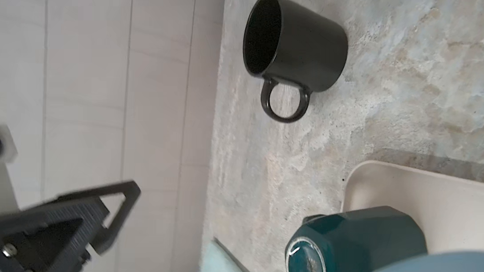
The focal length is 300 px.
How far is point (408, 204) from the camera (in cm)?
28.5
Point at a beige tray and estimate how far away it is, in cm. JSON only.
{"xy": [471, 216], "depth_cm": 24.1}
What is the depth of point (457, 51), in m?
0.255
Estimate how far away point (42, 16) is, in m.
0.515
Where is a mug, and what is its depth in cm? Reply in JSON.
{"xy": [296, 45], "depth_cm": 31.1}
